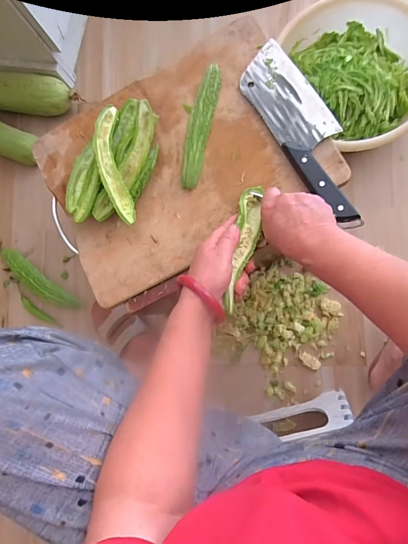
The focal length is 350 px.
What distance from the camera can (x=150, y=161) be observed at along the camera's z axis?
49.7cm

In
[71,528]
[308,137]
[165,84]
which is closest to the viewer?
[71,528]

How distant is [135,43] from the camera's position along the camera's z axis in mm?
812

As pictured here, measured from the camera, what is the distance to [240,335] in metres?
0.692

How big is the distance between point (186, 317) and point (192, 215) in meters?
0.174

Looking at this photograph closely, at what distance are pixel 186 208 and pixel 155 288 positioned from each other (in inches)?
4.88

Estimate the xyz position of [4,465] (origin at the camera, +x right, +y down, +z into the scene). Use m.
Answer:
(-0.169, 0.163, 0.299)

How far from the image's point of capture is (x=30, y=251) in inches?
31.41

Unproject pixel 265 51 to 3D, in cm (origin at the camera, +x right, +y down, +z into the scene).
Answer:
(8.8, -31.5, 50.5)

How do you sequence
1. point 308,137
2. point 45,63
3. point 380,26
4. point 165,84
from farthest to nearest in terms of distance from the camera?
1. point 45,63
2. point 380,26
3. point 165,84
4. point 308,137

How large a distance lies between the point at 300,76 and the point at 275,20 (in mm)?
376

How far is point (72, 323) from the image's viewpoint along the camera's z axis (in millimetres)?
770

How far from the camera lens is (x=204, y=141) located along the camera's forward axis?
50.2 cm

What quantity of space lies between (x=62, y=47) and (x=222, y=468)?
836mm

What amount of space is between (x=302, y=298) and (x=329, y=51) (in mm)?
462

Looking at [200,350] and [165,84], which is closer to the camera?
[200,350]

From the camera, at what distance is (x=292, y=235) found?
39.7 centimetres

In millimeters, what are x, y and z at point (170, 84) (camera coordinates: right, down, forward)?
(-50, -279, 526)

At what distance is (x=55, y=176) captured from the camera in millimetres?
544

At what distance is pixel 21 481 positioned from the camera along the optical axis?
30.7 cm

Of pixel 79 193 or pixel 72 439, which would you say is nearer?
pixel 72 439

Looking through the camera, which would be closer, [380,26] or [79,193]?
[79,193]

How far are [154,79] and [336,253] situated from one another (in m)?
0.385
